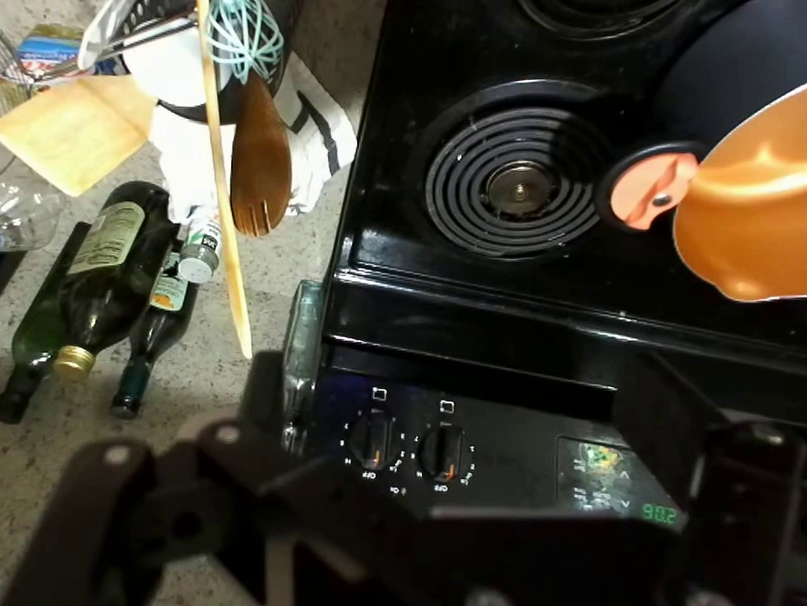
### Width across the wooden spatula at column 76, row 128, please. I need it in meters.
Maybe 0.065 m.

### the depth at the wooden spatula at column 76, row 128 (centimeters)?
37.7 cm, roughly.

